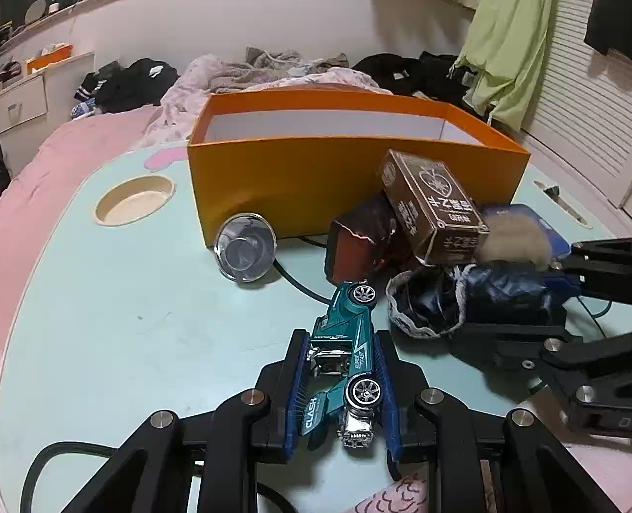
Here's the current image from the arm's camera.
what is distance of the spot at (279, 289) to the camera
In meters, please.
approx. 0.158m
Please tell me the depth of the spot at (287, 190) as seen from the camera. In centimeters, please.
approx. 15.9cm
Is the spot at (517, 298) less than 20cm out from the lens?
yes
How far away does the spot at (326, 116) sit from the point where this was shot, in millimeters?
approx. 251mm
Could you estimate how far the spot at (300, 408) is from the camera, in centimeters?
approx. 8.7cm
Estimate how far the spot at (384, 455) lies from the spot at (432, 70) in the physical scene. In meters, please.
approx. 1.391m
